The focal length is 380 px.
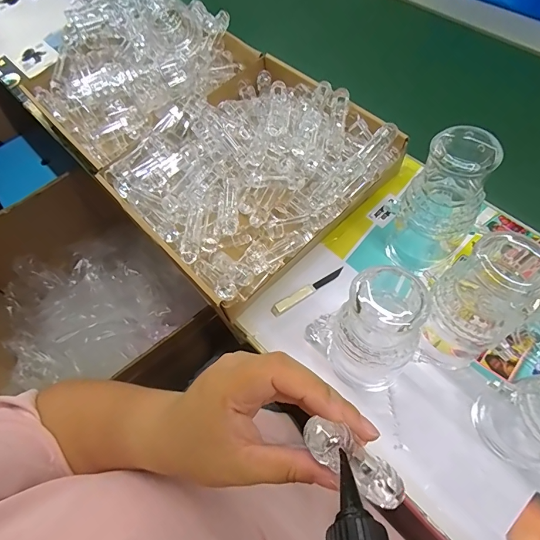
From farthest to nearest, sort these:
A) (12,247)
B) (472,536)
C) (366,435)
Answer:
(12,247)
(472,536)
(366,435)

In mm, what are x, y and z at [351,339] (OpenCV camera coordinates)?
(67, 57, 309)

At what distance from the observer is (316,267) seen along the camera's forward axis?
467 millimetres

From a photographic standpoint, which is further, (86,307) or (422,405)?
(86,307)

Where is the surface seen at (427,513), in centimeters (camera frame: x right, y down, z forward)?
(14.6, 22.5, 34.9)

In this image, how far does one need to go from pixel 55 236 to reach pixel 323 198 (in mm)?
673

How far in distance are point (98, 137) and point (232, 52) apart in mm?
267

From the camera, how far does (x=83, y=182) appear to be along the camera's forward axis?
30.72 inches

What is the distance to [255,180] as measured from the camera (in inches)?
19.83

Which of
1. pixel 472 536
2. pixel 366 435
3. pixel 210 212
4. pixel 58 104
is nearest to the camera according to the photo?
pixel 366 435

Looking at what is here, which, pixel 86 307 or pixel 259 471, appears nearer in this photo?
pixel 259 471

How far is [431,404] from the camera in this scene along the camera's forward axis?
38.9 cm

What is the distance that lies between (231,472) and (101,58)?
0.678 meters

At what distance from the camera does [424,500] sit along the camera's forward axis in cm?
35.3

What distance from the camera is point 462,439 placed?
37.2 centimetres

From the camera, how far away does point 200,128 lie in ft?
1.732

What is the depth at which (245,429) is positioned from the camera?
8.05 inches

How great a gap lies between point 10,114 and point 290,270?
3.326 feet

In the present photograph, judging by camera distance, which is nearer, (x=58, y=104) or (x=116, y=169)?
(x=116, y=169)

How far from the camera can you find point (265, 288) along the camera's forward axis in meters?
0.466

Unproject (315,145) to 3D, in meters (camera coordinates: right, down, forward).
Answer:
(0.058, -0.158, 0.480)

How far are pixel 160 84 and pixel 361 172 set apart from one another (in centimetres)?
32.6

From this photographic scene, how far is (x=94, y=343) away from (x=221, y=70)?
542 millimetres
